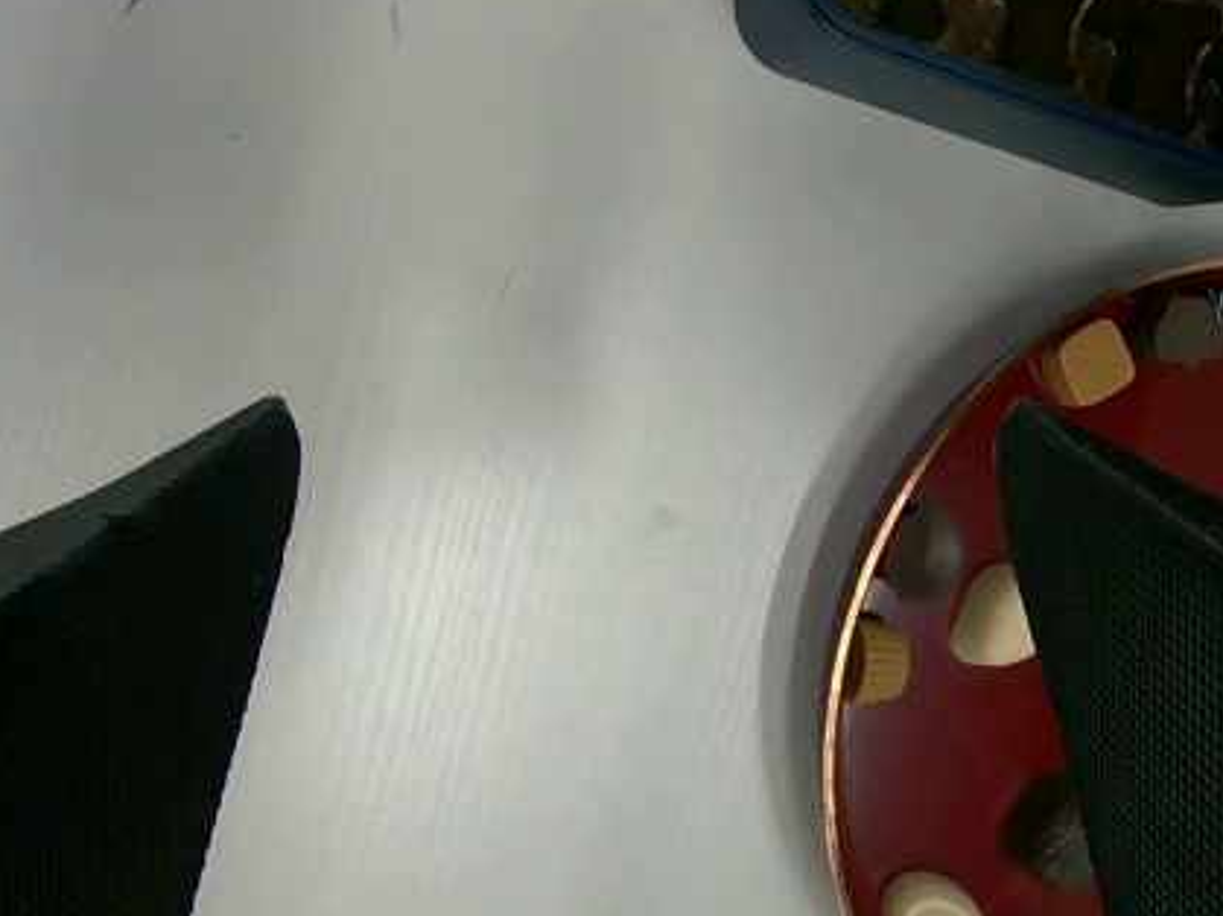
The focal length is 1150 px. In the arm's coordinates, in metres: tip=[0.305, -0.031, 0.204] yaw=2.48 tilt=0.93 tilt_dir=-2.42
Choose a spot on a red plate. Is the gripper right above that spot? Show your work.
Red plate: at (923, 768)
Where the gripper would land: (490, 378)
Error right in the picture: about 0.138 m
Error up in the picture: about -0.126 m
Picture right, in the arm's axes = (cos(yaw), sin(yaw)) = (cos(2.48), sin(2.48)) = (-0.789, 0.614)
Picture up, in the arm's axes = (-sin(yaw), cos(yaw)) = (-0.614, -0.789)
Move = error right * picture right + error up * picture up = 0.138 * (-0.789, 0.614) + (-0.126) * (-0.614, -0.789) = (-0.032, 0.184) m
New position = tip + move = (0.305, -0.031) + (-0.032, 0.184) = (0.273, 0.153) m
Length of the move = sqrt((-0.032)^2 + 0.184^2) = 0.187 m
Lined up (within 0.02 m)? 0.187 >= 0.02, so no
